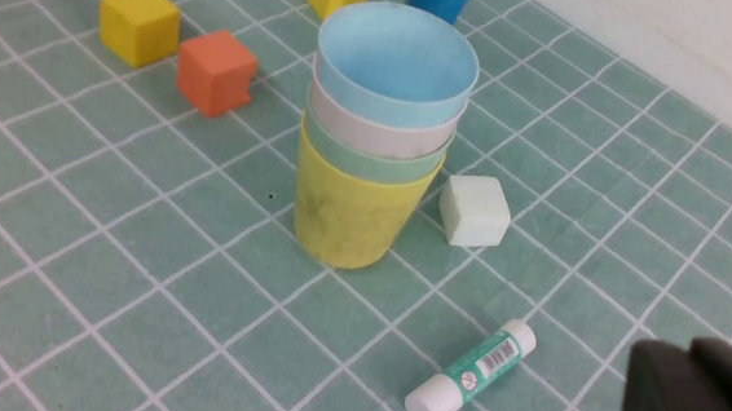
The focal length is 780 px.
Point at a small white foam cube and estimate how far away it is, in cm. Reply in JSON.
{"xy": [476, 210], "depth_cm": 49.8}
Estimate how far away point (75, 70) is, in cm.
53.7
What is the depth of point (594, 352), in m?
0.482
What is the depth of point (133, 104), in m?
0.529
